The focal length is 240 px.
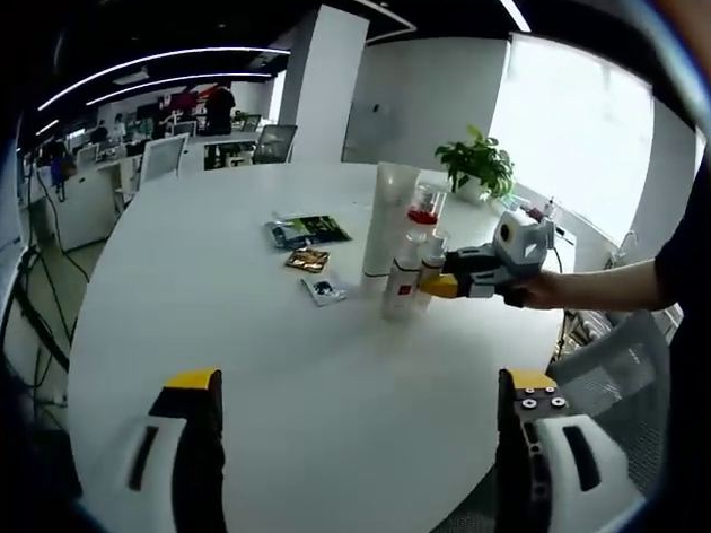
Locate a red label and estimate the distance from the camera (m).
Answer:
(402, 291), 0.288 m

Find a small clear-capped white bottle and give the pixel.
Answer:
[430, 269]

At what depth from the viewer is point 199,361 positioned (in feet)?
0.671

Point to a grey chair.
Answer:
[629,378]

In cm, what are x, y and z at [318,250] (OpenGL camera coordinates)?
(-6.7, 3.0, -42.8)

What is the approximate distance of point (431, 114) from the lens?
94.25 inches

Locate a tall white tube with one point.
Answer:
[392, 218]

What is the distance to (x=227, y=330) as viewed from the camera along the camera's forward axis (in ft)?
0.821

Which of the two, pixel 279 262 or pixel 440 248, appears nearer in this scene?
pixel 440 248

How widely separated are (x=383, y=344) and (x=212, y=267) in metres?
0.287

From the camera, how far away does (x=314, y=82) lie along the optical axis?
2142 mm

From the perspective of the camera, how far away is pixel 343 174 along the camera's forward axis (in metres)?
0.962

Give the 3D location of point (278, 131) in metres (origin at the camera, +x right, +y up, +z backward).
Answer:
(-0.722, 1.240, -1.862)

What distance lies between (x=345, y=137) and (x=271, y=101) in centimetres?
371.4

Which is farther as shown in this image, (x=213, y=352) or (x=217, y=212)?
(x=217, y=212)

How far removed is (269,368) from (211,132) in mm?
3373

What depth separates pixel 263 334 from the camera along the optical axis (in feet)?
0.845

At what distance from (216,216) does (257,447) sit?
1.615 feet

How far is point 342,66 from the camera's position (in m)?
2.144

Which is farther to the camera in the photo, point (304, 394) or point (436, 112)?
point (436, 112)

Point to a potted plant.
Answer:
[480, 164]

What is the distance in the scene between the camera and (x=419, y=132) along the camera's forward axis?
2.620 m

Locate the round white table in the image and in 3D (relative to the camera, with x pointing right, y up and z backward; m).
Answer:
(279, 378), at (-0.079, -0.115, -0.216)
